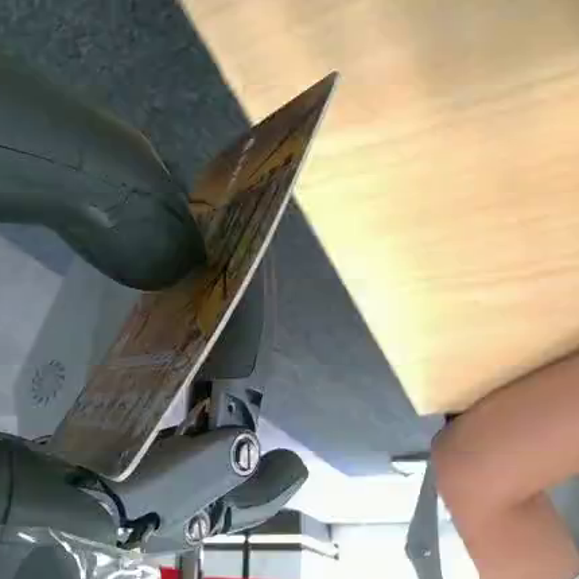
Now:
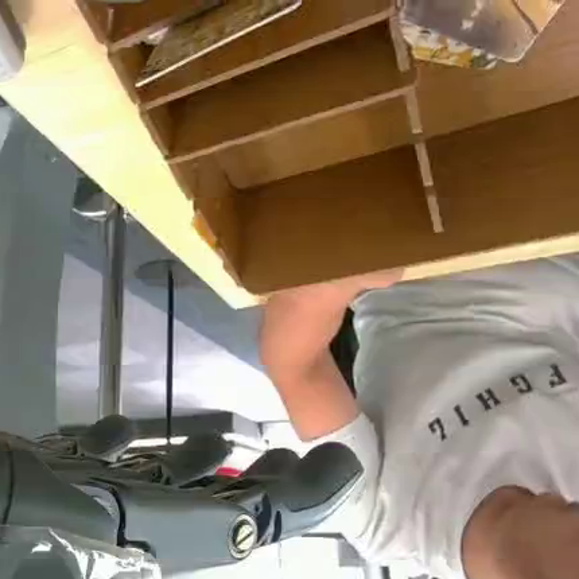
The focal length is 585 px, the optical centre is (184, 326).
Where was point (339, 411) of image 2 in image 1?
[559, 567]
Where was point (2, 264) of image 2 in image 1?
[90, 345]
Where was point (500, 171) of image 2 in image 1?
out of view
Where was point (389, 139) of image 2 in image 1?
out of view
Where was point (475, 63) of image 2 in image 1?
out of view
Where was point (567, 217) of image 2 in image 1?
out of view
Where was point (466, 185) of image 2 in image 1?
out of view
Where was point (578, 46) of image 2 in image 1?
out of view
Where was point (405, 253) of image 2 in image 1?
out of view
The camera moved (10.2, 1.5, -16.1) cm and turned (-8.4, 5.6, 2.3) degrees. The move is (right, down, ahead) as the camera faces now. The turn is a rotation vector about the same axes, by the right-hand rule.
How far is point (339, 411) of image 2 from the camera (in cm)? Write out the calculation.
Same point in image 1: (559, 567)
Lens distortion: too large to triangulate
Depth ≈ 76.1 cm
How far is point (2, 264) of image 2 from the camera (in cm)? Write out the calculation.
Same point in image 1: (90, 345)
Lens distortion: small
Without the rotation = (90, 345) rotated by (8.4, -5.6, -2.3) degrees = (29, 263)
Shift in x = 29 − 2 = 27 px
Pixels from centre = 29 − 184 = -155 px
Depth = (focal length × move right − pixels from centre × move ahead) ÷ shift = (585 × 10.2 − (-155) × (-16.1)) ÷ 27 = (5967 − 2495.5) ÷ 27 = 3471.5 ÷ 27 = 128.6 cm
